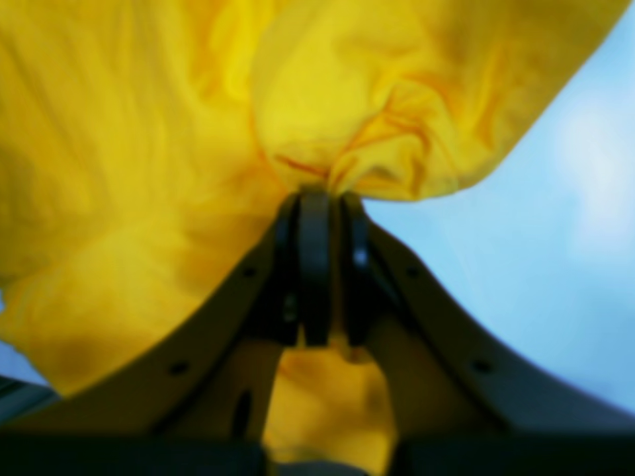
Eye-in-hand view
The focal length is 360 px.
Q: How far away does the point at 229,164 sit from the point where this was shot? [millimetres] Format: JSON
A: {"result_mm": 143}
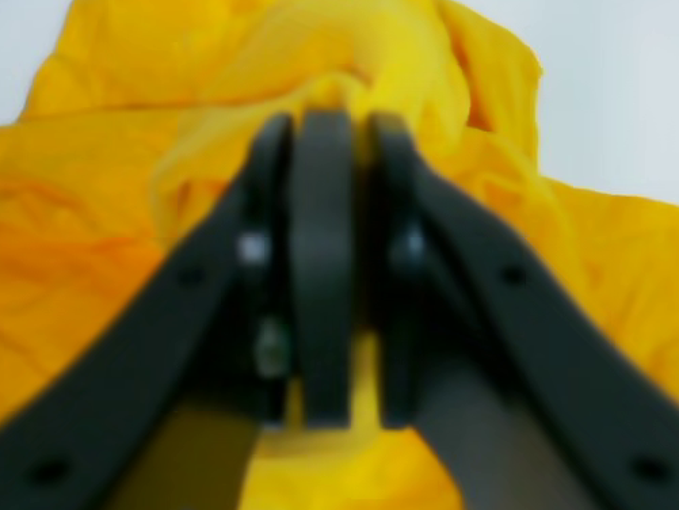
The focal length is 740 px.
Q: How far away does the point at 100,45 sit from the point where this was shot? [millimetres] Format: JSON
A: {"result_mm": 423}
